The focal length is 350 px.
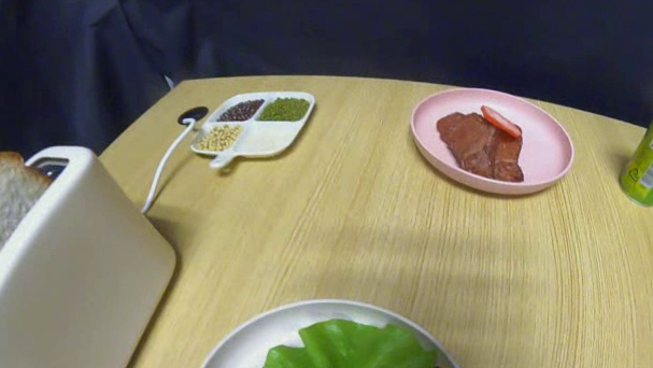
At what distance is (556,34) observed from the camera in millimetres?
456

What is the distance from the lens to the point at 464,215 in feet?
1.133

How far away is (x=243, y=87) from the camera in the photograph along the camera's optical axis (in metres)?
0.666

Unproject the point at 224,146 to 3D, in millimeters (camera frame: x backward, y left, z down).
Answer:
(-486, 145, -63)

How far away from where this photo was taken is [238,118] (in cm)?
53.5

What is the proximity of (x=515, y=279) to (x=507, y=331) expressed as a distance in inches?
2.39

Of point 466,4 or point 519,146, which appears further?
point 466,4

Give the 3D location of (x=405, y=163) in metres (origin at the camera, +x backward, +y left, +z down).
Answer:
(-0.421, -0.094, -0.031)

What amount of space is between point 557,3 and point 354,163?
0.468 m

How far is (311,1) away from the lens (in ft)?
2.078

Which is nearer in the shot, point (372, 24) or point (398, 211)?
point (398, 211)

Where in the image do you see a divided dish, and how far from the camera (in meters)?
(257, 127), 0.500 meters

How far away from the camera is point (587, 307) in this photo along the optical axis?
237 mm

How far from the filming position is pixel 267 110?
54.3 cm

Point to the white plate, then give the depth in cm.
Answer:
(230,353), 23.6 cm

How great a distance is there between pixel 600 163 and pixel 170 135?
672 mm

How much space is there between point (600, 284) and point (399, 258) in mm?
207

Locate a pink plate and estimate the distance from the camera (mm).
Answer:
(542, 149), 399 mm

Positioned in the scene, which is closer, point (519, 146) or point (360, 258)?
point (360, 258)

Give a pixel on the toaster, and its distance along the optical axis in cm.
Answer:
[58,283], 18.7 cm

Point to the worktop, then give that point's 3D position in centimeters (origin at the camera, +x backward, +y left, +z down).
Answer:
[408, 262], at (-31.3, -7.6, 8.2)

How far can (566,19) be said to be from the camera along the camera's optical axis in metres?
0.427
